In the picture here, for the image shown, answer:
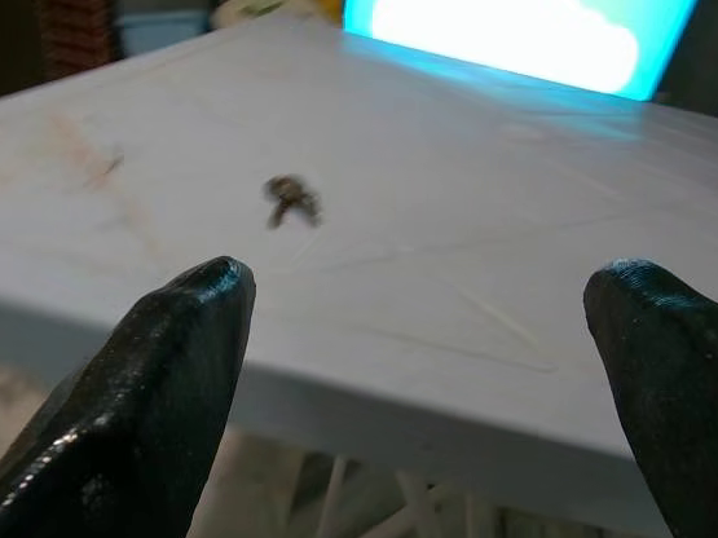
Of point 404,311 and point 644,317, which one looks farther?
point 404,311

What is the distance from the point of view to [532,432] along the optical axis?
7.28 inches

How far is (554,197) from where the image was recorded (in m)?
0.385

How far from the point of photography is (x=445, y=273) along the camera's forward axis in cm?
26.5

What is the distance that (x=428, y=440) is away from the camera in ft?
0.631

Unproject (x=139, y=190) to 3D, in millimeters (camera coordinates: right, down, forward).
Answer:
(-120, -43, 284)

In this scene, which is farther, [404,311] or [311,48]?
[311,48]

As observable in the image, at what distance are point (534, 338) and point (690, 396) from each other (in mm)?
165

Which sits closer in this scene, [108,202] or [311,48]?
[108,202]

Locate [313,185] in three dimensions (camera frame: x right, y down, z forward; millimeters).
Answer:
(-28, -52, 325)

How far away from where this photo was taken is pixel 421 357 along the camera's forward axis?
0.209 m

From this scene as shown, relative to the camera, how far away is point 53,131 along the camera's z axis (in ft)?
1.071

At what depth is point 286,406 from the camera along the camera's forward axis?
0.198 meters

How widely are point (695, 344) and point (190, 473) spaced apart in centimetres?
7.1

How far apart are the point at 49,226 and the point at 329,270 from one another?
0.130m

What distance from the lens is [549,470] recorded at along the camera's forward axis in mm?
186

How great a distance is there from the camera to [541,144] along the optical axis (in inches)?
19.60

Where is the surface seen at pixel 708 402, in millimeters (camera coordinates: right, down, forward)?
(45, 17, 66)

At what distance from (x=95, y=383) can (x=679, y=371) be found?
0.251 ft

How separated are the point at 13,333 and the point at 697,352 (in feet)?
0.735

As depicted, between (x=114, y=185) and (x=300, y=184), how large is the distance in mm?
104

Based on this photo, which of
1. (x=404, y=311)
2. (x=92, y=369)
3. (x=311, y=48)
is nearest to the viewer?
(x=92, y=369)

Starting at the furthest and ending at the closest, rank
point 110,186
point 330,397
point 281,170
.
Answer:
point 281,170, point 110,186, point 330,397
